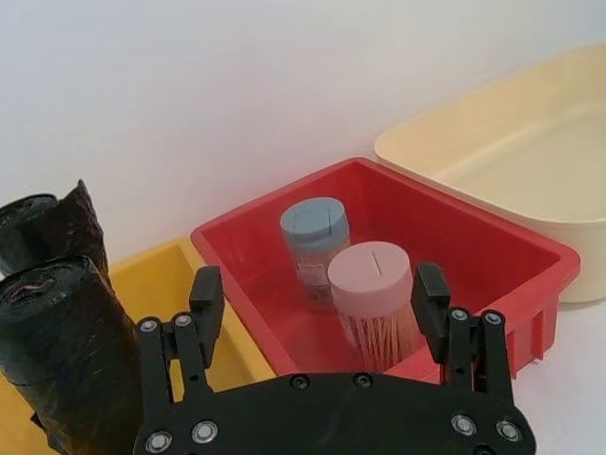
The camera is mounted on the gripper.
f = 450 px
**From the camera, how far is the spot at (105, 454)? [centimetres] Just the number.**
20.5

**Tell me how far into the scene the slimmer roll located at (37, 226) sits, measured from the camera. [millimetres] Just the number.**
246

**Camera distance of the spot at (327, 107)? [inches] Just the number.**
17.7

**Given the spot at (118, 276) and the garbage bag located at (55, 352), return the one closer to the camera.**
garbage bag located at (55, 352)

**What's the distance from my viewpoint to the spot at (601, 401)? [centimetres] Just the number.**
26.4

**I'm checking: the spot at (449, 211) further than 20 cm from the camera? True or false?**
true

